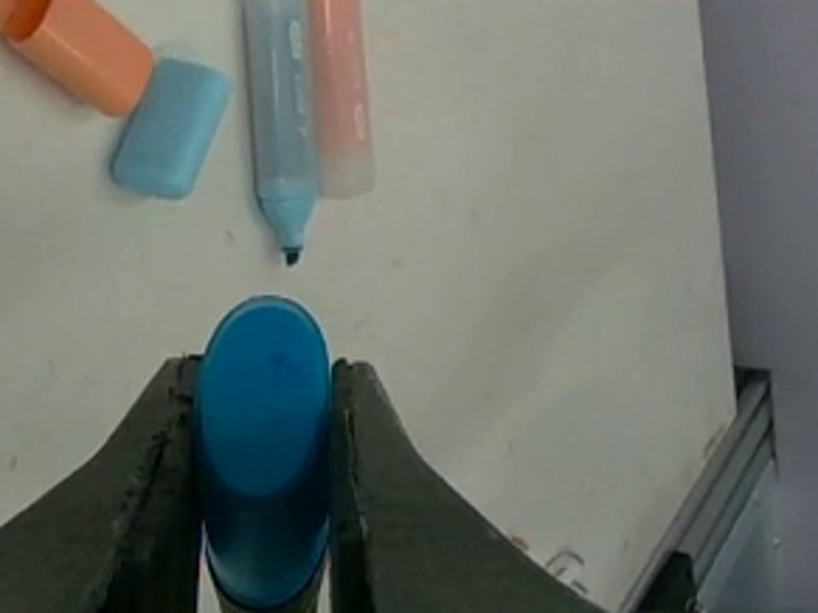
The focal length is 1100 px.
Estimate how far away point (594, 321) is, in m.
0.594
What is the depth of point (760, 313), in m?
0.816
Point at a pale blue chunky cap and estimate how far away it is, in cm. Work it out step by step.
Pixel: (170, 127)
Edge pixels: (142, 195), (199, 63)
Apparent size = √((199 − 142)² + (195 − 63)²) = 144 px
True size ≈ 4.2 cm
Depth = focal length × true size ÷ apparent size = 1100 × 4.2 ÷ 144 = 32.1 cm
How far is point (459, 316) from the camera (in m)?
0.482
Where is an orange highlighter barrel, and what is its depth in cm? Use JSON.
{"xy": [333, 74], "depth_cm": 38.2}
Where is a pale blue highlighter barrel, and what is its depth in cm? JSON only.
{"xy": [271, 88], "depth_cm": 36.1}
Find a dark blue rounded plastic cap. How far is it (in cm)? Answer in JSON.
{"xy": [268, 454], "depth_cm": 12.0}
